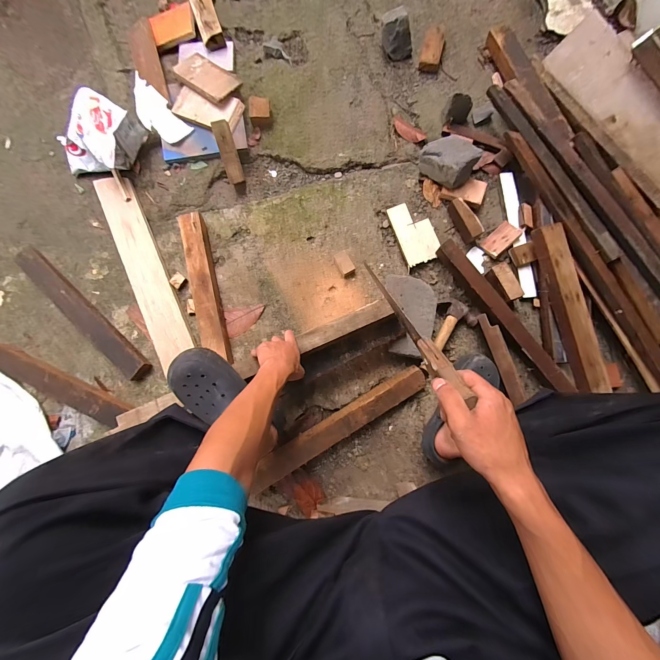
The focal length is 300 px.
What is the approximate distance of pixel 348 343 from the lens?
70.6cm

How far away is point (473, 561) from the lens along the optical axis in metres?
0.36

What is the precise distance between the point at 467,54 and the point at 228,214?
86.3cm

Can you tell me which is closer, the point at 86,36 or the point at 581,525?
the point at 581,525

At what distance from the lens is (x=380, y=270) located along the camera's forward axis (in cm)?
84.0

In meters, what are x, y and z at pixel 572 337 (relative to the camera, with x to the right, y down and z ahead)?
(0.571, 0.019, 0.714)

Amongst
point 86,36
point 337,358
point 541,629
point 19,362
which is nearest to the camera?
point 541,629

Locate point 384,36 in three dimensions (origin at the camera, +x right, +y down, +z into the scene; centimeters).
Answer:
(16.1, -86.9, 89.5)

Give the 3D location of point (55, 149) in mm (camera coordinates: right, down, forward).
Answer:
(-852, -560, 938)

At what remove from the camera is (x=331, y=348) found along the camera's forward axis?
71.1cm

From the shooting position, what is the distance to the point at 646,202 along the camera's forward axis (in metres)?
0.72

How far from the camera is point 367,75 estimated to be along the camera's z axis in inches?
36.51

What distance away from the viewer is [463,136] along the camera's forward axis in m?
0.84

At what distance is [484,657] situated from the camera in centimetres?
29.5

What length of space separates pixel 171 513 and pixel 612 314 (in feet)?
3.19

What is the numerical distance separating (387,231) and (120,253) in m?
0.76

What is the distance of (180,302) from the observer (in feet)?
2.76

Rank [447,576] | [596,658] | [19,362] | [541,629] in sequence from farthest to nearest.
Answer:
[19,362]
[447,576]
[541,629]
[596,658]

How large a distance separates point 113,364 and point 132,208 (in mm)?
448

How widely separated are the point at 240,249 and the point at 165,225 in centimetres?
24.2

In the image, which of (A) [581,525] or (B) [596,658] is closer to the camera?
(B) [596,658]

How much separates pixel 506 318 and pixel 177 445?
0.76 metres
